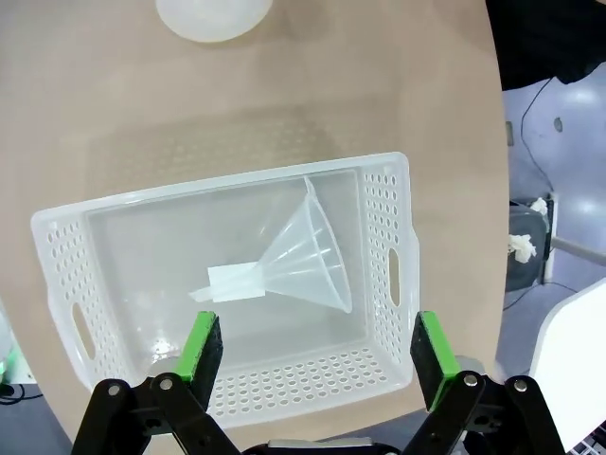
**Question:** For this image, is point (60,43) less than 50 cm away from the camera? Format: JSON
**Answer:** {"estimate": true}

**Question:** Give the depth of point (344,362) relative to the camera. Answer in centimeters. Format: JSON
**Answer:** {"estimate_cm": 34.0}

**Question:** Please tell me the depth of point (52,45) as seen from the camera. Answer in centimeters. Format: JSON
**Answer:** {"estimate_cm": 23.3}

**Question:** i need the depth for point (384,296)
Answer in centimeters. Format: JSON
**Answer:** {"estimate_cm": 33.3}

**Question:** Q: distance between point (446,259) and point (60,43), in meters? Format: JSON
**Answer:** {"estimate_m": 0.468}

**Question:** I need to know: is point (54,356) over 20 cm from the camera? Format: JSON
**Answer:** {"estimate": true}

